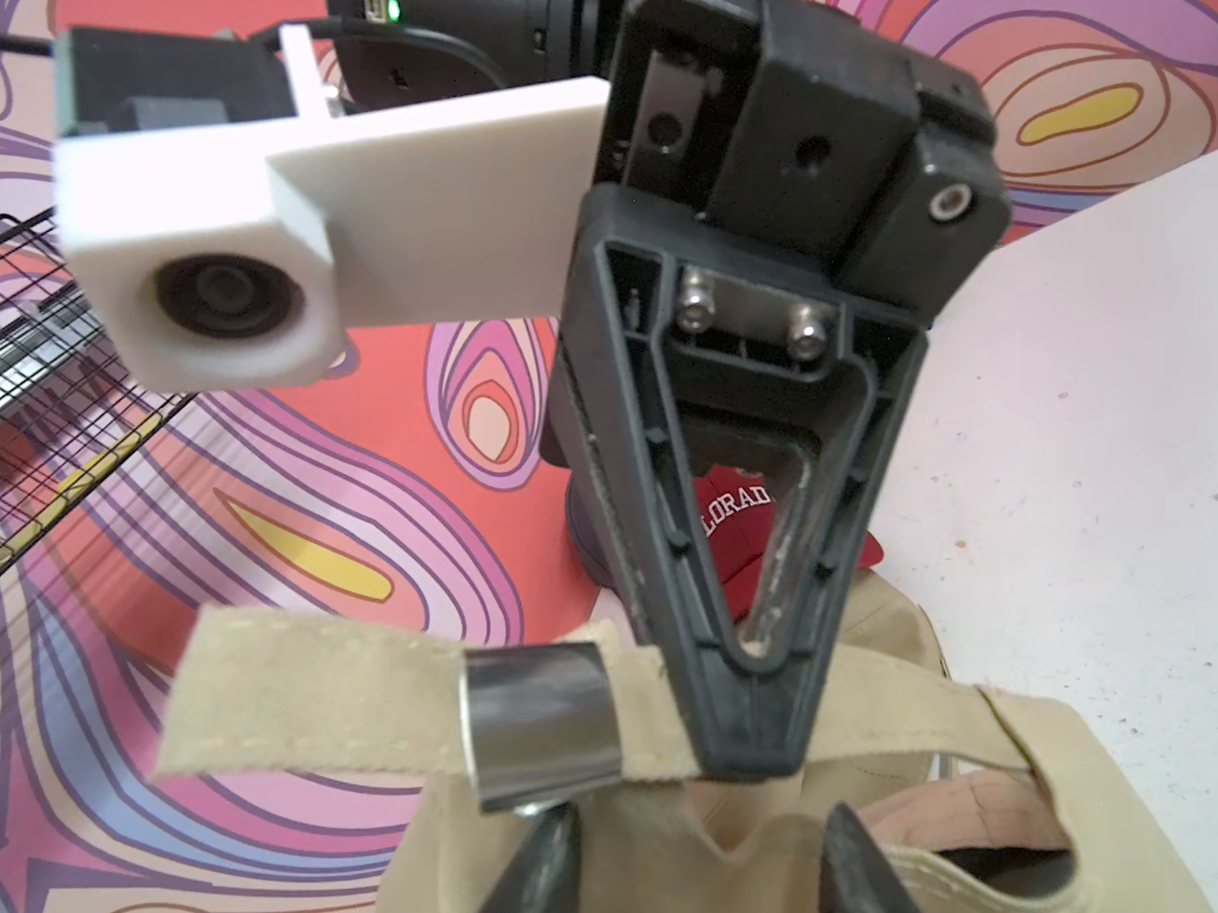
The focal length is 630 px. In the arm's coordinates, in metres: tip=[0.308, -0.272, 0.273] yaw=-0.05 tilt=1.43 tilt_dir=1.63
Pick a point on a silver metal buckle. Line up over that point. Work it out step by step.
Silver metal buckle: at (543, 724)
Spot straight below the gripper: (692, 838)
Offset right in the image ≈ 0.002 m
Offset up in the image ≈ 0.000 m
Image right, in the arm's axes = (cos(yaw), sin(yaw)) = (cos(-0.05), sin(-0.05)) = (0.999, -0.050)
Image up, in the arm's axes = (-sin(yaw), cos(yaw)) = (0.050, 0.999)
Move = offset right × image right + offset up × image up = 0.002 × (0.999, -0.050) + 0.000 × (0.050, 0.999) = (0.002, 0.000) m
Goal = tip + move = (0.308, -0.272) + (0.002, 0.000) = (0.310, -0.272) m
Distance to move = √(0.002² + 0.000²) = 0.002 m
Lined up before the move (within 0.02 m)? 0.002 < 0.02, so yes
